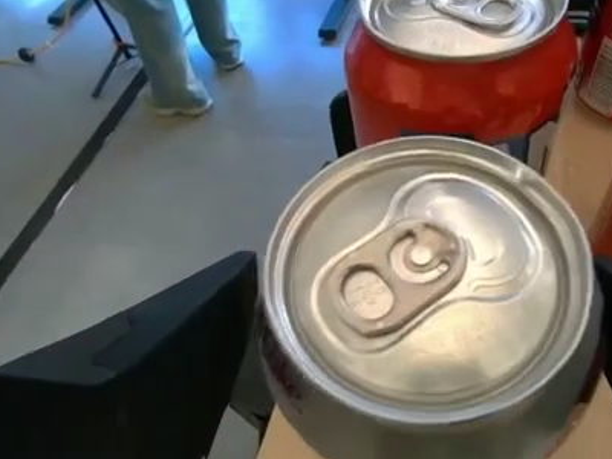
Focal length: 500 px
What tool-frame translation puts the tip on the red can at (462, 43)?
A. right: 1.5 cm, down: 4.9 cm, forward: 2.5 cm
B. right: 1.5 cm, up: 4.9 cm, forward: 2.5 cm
B
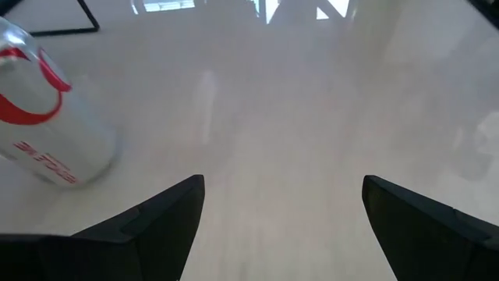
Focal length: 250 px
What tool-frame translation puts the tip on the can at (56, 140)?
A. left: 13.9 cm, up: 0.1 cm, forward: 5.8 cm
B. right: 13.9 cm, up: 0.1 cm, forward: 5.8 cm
A
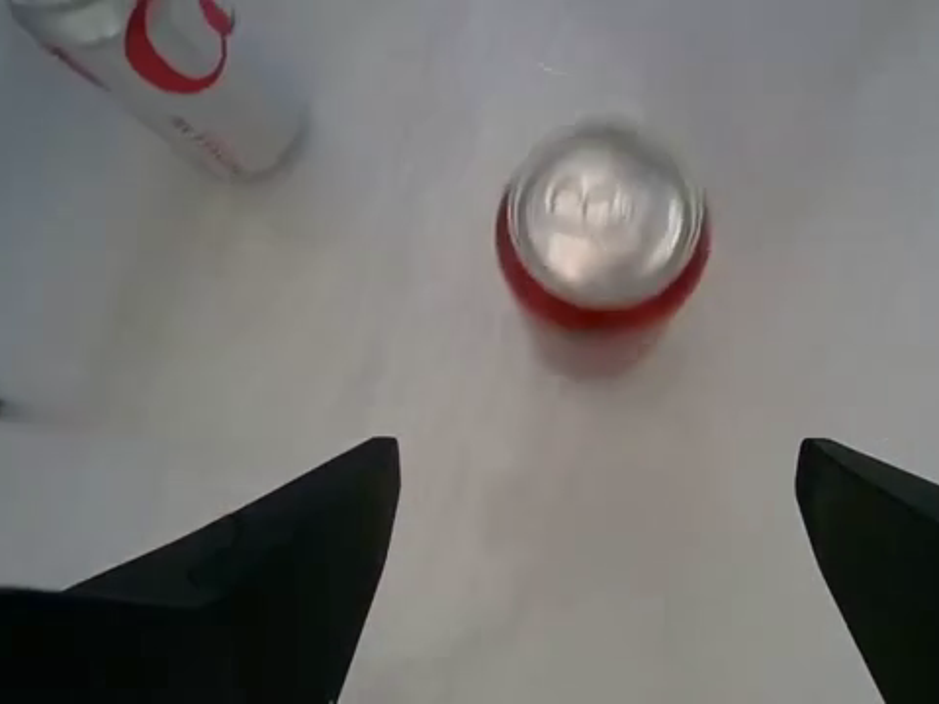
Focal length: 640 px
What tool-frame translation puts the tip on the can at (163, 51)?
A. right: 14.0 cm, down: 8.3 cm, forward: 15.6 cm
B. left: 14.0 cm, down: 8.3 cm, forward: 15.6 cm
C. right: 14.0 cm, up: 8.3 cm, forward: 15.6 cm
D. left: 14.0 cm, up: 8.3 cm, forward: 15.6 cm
D
